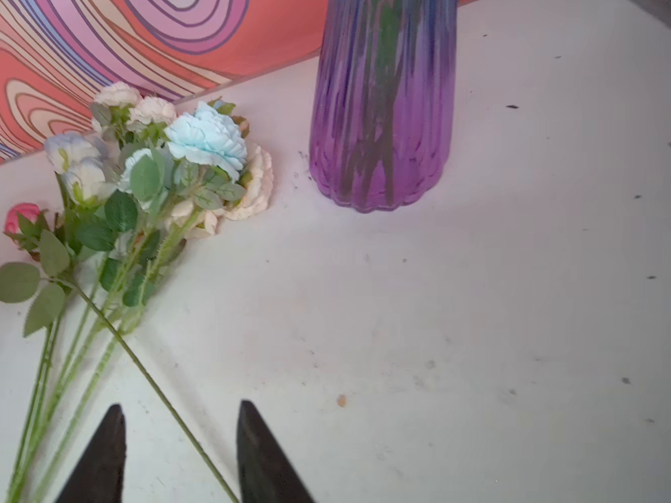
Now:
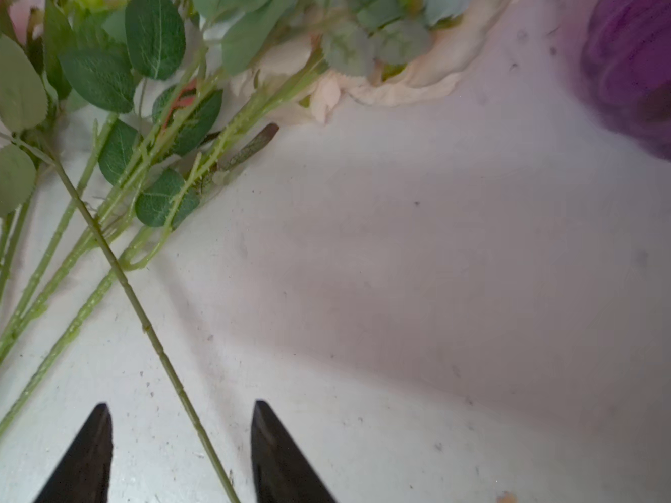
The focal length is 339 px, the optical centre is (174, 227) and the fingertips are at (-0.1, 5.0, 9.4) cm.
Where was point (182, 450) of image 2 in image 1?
[169, 440]
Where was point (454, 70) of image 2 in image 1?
[258, 196]
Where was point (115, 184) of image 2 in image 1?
[110, 290]
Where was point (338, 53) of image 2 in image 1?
[203, 202]
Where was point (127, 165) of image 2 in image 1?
[115, 278]
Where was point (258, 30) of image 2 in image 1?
[158, 203]
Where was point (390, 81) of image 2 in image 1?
[238, 207]
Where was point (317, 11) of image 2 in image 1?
[186, 188]
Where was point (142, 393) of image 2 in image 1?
[140, 414]
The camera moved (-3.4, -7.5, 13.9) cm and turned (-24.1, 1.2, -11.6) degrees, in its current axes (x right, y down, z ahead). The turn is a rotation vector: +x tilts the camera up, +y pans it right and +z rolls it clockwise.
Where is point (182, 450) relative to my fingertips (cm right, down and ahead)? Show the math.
Match in image 1: (169, 440)
Lens distortion: small
With the camera's turn undone = (169, 440) rotated by (24.1, -1.2, 11.6) degrees = (140, 271)
Shift in y = 271 - 450 = -179 px
Pixels from centre = 271 - 227 = 44 px
Depth = (focal length * move down - pixels from centre * move ahead) / shift = (339 * (-7.5) - 44 * 13.9) / (-179) = (-2542.5 - 611.6) / (-179) = -3154.1 / (-179) = 17.6 cm
Right of the camera ~ 0.4 cm
Down from the camera ~ 10.8 cm
Offset = (right, down, depth) - fingertips = (0.4, 10.8, 17.6) - (-0.1, 5.0, 9.4) = (0.5, 5.8, 8.2) cm
Between the fingers? no
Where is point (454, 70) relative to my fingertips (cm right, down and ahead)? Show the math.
Match in image 1: (258, 196)
Lens distortion: small
With the camera's turn undone = (258, 196) rotated by (24.1, -1.2, 11.6) degrees = (281, 59)
Shift in x = 281 - 454 = -173 px
Pixels from centre = 281 - 174 = 107 px
Depth = (focal length * move right - pixels from centre * move ahead) / shift = (339 * (-3.4) - 107 * 13.9) / (-173) = (-1152.6 - 1487.3) / (-173) = -2639.9 / (-173) = 15.3 cm
Right of the camera ~ 12.7 cm
Down from the camera ~ -6.7 cm
Offset = (right, down, depth) - fingertips = (12.7, -6.7, 15.3) - (-0.1, 5.0, 9.4) = (12.8, -11.7, 5.9) cm
Between the fingers? no
